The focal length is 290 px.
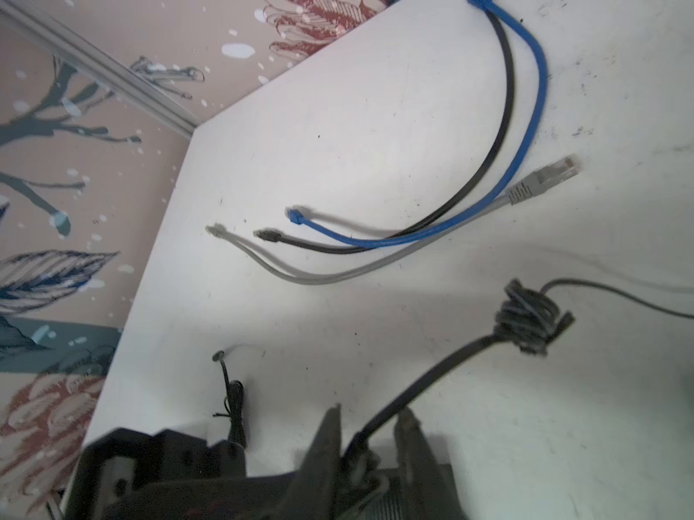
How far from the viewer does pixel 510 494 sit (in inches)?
6.21

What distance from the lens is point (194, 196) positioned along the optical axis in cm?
58.1

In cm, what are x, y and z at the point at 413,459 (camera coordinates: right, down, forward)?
(1.6, 4.5, 7.1)

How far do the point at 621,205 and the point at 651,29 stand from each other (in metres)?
0.121

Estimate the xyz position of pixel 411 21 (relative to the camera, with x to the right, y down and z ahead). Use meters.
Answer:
(0.077, -0.263, 0.335)

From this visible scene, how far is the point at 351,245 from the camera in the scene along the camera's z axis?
0.939 feet

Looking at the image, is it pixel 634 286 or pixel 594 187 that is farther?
pixel 594 187

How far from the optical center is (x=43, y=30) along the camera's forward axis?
0.555m

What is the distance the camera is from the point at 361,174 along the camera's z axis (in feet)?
1.018

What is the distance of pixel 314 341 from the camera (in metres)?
0.282

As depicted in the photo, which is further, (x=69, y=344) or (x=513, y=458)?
(x=69, y=344)

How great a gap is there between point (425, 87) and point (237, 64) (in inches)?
17.37

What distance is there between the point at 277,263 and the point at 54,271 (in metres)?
0.504

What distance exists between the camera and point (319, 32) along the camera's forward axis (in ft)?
1.553

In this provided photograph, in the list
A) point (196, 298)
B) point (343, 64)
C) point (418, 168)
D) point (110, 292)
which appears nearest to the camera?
point (418, 168)

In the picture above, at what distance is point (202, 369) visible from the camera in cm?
38.6

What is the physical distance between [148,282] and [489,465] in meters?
0.628
